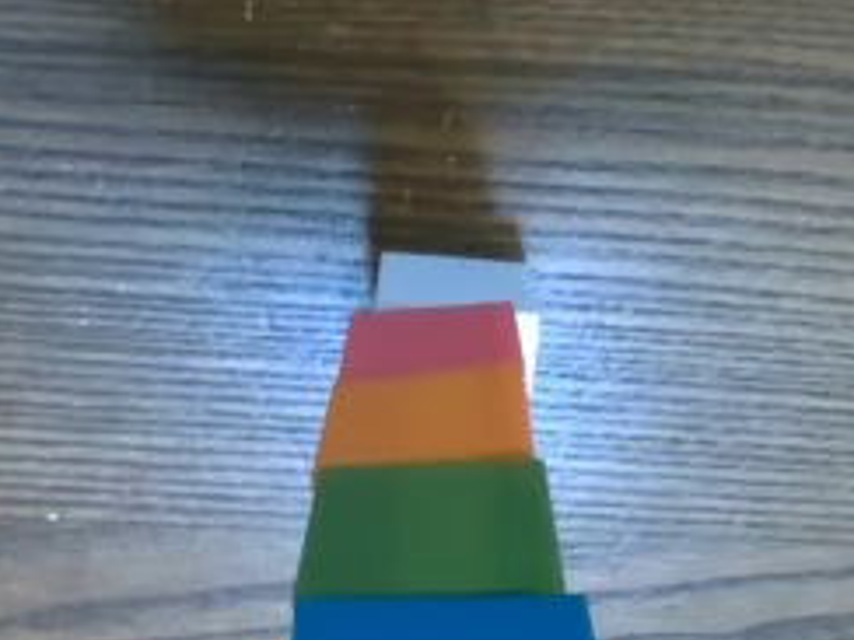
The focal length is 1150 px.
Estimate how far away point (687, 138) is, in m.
0.193
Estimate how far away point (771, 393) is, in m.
0.213
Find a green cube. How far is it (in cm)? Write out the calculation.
Pixel: (421, 526)
Edges: (308, 531), (550, 527)
Size in pixels = √((550 - 308)² + (531 - 527)²) = 242 px
Actual size ≈ 2.4 cm
Distance from the camera = focal length · actual size / size in pixels = 1150 · 2.4 / 242 = 11.4 cm
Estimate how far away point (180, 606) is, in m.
0.229
